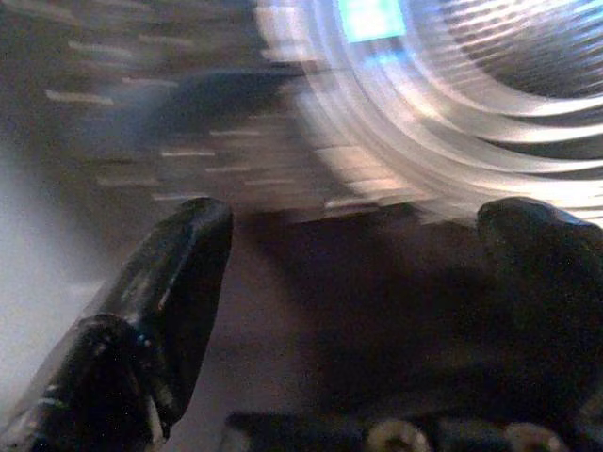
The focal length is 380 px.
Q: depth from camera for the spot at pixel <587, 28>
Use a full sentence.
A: Measured from the camera, the spot at pixel <587, 28> is 16.4 inches away.
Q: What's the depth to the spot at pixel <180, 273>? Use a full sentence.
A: In camera coordinates, the spot at pixel <180, 273> has a depth of 2.5 inches.
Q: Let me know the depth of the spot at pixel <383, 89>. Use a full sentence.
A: The spot at pixel <383, 89> appears at a camera distance of 18.6 inches.
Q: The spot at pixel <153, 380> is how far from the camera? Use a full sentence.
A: From where the picture was taken, the spot at pixel <153, 380> is about 2.4 inches away.
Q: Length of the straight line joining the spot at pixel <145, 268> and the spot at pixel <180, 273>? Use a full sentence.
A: Going straight from the spot at pixel <145, 268> to the spot at pixel <180, 273> covers 0.2 inches.
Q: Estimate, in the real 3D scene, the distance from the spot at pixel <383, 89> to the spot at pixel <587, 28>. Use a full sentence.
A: Measured point to point, the spot at pixel <383, 89> and the spot at pixel <587, 28> are 8.8 inches apart.
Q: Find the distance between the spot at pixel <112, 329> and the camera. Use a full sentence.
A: Relative to the camera, the spot at pixel <112, 329> sits at a depth of 2.2 inches.
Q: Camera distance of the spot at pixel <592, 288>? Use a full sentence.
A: Along the camera's viewing axis, the spot at pixel <592, 288> is 2.5 inches out.
